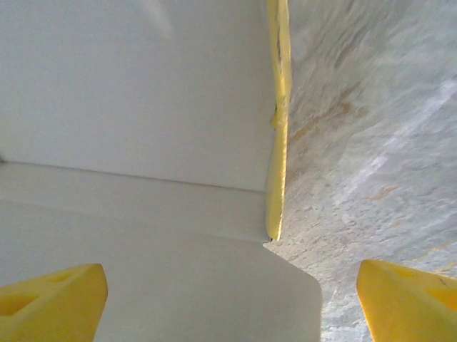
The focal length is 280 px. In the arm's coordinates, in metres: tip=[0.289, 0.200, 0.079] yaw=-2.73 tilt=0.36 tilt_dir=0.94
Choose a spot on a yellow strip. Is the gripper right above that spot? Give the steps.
Yellow strip: at (278, 157)
Going straight down, the gripper lands at: (269, 170)
Offset right in the picture ≈ 0.004 m
Offset up in the picture ≈ 0.009 m
Picture right, in the arm's axes = (cos(yaw), sin(yaw)) = (cos(-2.73), sin(-2.73)) = (-0.916, -0.400)
Picture up, in the arm's axes = (-sin(yaw), cos(yaw)) = (0.400, -0.916)
Move = offset right × picture right + offset up × picture up = 0.004 × (-0.916, -0.400) + 0.009 × (0.400, -0.916) = (0.000, -0.010) m
Target = tip + move = (0.289, 0.200) + (0.000, -0.010) = (0.289, 0.190) m
Distance to move = √(0.000² + (-0.010)²) = 0.010 m
Lined up (within 0.02 m)? 0.010 < 0.02, so yes
